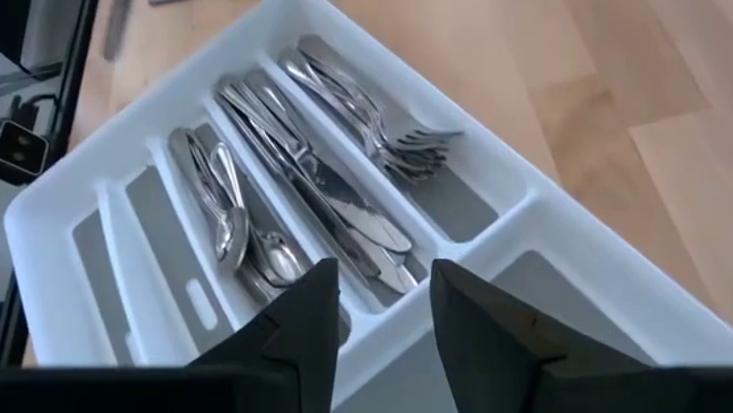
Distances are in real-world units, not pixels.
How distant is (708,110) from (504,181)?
0.136 meters

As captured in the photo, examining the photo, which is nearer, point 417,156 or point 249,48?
point 417,156

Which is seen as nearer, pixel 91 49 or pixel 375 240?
pixel 375 240

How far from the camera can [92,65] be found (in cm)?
46.0

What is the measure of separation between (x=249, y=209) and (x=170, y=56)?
0.232 metres

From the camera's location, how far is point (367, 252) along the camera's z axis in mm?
276

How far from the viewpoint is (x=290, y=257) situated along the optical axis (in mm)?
276

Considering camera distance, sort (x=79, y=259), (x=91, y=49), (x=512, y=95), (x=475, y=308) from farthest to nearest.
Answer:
(x=91, y=49) > (x=79, y=259) > (x=512, y=95) > (x=475, y=308)

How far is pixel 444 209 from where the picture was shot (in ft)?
0.916

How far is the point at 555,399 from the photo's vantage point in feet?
0.183

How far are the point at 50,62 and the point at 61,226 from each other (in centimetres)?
219.2

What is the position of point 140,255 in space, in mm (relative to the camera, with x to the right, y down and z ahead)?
(-175, 38, 321)

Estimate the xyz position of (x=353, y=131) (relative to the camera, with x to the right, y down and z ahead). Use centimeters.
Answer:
(-1.0, -5.5, 31.6)

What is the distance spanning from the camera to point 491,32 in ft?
1.097

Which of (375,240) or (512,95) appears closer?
(375,240)

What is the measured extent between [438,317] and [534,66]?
0.880ft

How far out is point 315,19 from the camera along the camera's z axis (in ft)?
1.137

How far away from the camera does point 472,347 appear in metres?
0.081

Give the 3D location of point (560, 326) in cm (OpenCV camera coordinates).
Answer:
(3.2, 2.0, 7.2)

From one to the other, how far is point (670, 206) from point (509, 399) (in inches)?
9.47

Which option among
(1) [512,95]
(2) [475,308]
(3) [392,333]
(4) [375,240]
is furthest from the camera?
(1) [512,95]

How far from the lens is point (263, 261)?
0.279m

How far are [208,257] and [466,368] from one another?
0.736 ft
